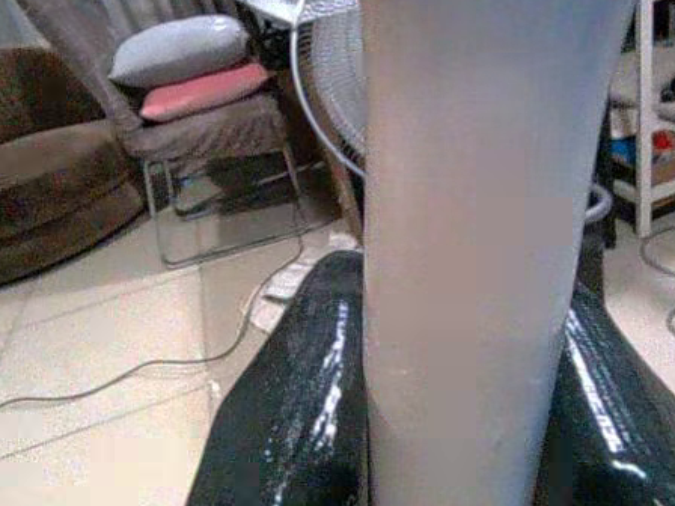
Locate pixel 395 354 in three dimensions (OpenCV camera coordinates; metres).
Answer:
(0.006, 0.010, 0.060)

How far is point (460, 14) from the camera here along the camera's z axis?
6.4 centimetres

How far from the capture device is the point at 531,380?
0.199ft

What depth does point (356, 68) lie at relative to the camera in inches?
33.52

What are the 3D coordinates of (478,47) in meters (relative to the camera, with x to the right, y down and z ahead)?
(0.016, -0.023, 0.065)

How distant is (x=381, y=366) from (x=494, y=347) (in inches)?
0.45

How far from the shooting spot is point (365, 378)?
0.211ft

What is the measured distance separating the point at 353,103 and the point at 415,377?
82.4cm

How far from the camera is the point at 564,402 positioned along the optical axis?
0.218ft

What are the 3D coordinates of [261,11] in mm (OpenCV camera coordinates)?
(-159, -509, 1269)

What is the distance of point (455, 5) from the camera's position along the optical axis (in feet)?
0.208

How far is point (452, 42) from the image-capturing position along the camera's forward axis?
0.216 ft

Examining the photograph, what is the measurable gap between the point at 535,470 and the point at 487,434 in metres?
0.012

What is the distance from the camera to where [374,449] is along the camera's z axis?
0.068 m

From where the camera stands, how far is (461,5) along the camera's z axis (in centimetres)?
6.3
